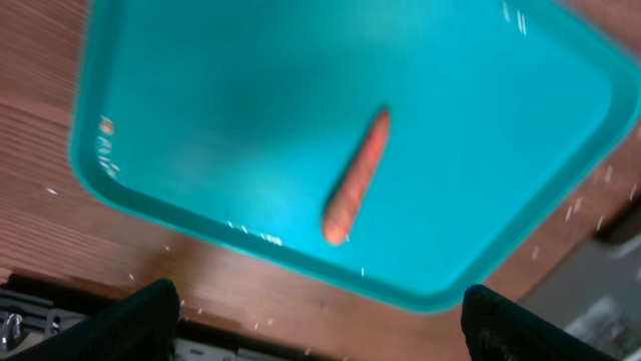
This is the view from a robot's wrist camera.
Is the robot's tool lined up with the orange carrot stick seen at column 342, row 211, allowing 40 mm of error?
No.
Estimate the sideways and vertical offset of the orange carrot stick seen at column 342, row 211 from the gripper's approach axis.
Right: 0.018 m; down: 0.079 m.
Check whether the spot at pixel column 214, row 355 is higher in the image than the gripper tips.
No.
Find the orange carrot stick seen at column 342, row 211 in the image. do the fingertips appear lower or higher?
Lower.
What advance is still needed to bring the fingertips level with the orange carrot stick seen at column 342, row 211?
Around 0.179 m.
